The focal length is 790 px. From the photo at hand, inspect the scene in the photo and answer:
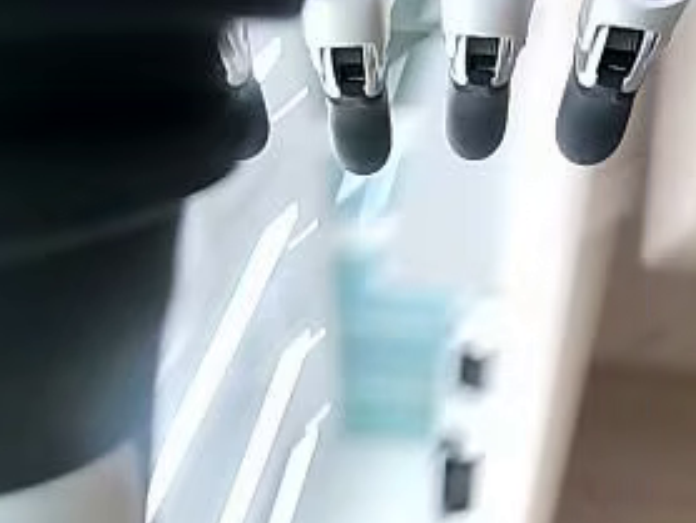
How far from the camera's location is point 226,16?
0.217ft

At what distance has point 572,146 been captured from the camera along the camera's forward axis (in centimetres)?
18.2

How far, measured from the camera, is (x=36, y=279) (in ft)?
0.194

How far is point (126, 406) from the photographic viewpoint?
7.8cm

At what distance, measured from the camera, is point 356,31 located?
161mm

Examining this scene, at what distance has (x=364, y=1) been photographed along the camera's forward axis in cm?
15.3

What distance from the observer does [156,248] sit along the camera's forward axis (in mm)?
72

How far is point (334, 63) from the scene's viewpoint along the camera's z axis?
172 millimetres

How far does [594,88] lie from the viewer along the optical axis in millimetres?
163
